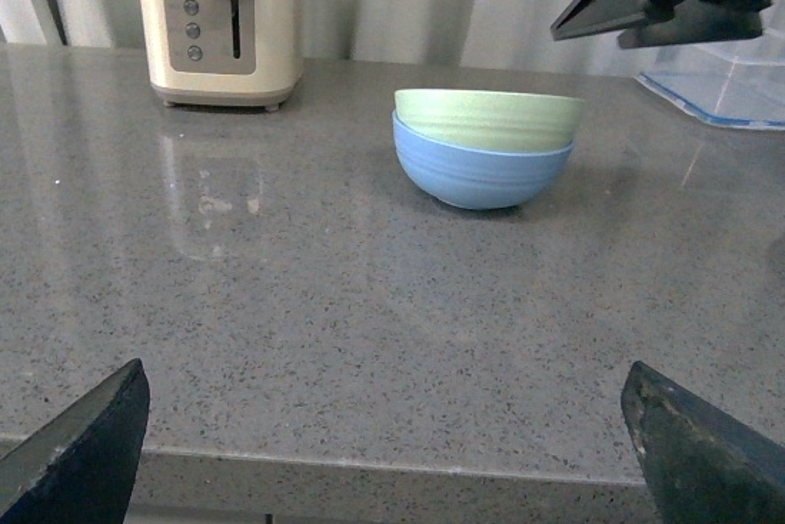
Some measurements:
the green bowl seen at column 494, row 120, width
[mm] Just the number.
37

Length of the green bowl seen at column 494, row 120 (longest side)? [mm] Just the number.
122

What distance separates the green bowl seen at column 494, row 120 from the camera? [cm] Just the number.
36.9

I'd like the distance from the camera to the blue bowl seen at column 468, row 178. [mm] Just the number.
379

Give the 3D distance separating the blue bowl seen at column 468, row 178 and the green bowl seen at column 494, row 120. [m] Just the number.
0.040

